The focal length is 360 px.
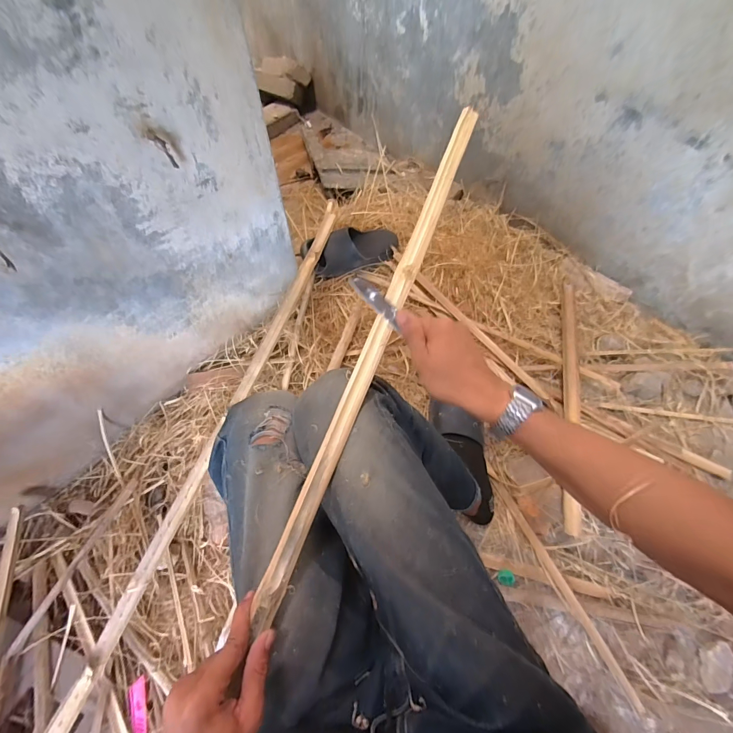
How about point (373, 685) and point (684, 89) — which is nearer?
point (373, 685)

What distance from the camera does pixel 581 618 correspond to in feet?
2.262

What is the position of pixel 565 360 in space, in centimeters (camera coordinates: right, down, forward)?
(49.1, -1.5, 88.7)

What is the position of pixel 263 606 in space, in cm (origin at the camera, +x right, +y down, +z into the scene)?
(-10.0, 23.4, 35.0)

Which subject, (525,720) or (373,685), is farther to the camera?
(373,685)

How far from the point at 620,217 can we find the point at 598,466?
92.2 centimetres

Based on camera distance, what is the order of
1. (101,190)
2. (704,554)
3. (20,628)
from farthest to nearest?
(20,628) > (101,190) > (704,554)

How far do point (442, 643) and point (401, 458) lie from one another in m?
0.175

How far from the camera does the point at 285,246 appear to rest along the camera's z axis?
85.1 centimetres

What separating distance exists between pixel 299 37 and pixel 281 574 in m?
1.820

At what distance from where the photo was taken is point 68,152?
459 millimetres

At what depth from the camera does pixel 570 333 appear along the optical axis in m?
0.931

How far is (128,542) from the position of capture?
76.5 centimetres

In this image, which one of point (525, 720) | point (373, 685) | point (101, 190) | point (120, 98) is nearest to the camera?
point (525, 720)

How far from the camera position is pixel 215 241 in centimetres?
70.0

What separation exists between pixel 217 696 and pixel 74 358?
609 millimetres

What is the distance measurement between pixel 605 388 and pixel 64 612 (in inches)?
51.08

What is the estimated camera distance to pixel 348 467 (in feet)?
1.278

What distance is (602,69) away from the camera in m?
0.805

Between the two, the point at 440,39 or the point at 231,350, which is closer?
the point at 231,350

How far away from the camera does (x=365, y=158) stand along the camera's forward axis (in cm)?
131.4

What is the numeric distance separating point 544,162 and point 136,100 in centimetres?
99.9

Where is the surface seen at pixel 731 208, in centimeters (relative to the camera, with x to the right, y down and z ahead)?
(80.2, -34.8, 78.9)
